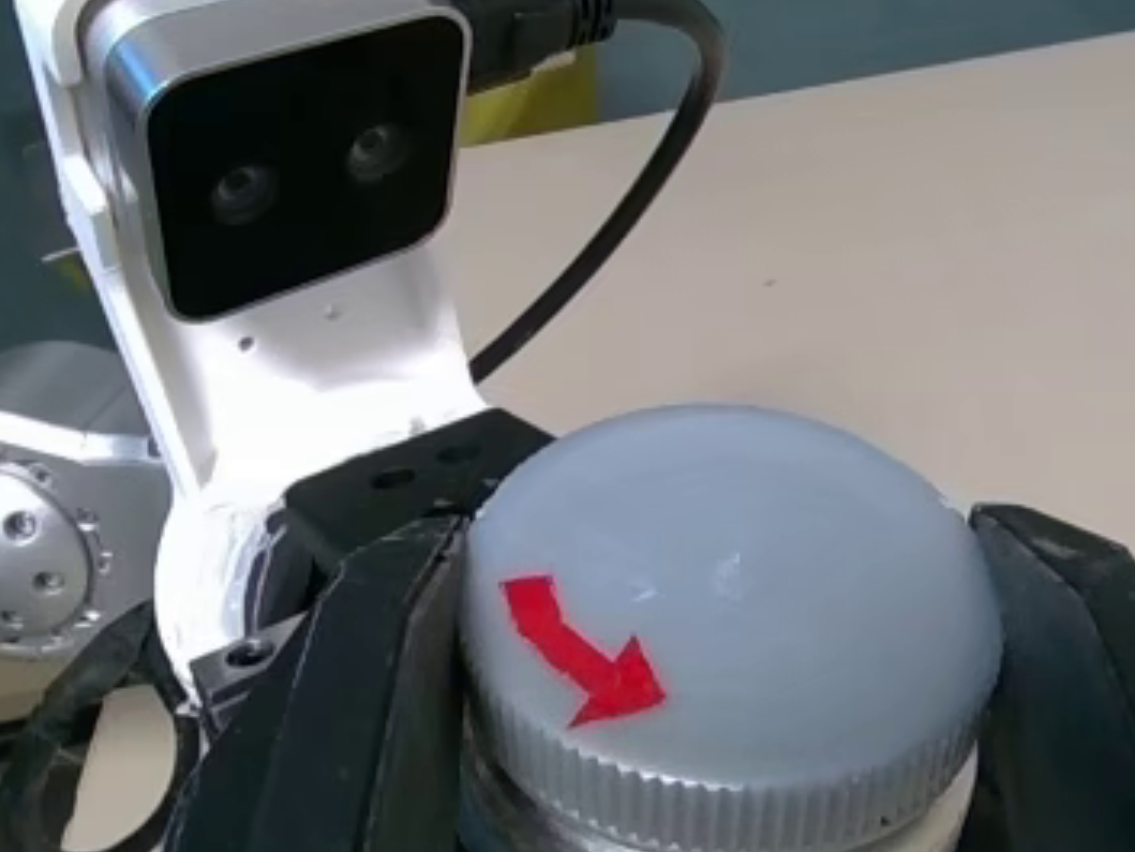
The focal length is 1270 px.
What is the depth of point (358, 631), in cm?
10.3
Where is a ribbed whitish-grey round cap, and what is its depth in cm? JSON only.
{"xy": [737, 641], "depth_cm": 10.9}
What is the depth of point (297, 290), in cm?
17.1
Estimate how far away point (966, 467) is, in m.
0.38
